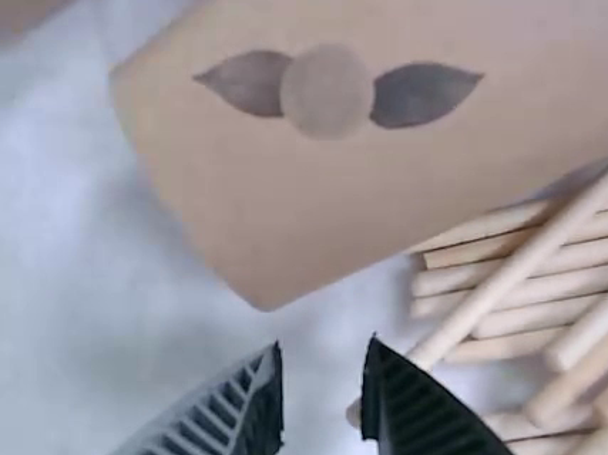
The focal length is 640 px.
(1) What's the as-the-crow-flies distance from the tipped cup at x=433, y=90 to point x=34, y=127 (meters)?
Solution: 0.102 m
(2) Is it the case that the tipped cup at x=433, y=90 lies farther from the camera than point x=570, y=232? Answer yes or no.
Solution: No
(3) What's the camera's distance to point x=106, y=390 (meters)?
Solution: 0.142 m
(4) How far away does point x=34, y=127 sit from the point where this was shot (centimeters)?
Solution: 15.6 cm
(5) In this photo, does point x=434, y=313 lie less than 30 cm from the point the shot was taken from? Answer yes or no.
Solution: Yes
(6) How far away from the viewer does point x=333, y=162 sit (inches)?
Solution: 4.0 in
